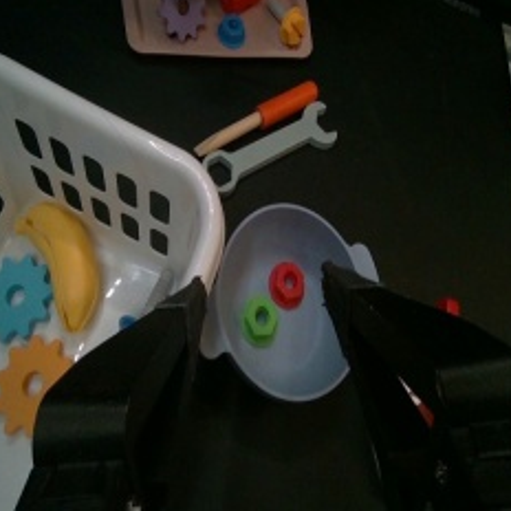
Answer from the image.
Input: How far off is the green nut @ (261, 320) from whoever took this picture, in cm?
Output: 30.1
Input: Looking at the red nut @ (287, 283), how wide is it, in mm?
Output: 30
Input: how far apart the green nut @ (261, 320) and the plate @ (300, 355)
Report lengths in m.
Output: 0.042
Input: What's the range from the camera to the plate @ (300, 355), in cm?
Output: 30.2
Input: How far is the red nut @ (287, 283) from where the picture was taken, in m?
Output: 0.316
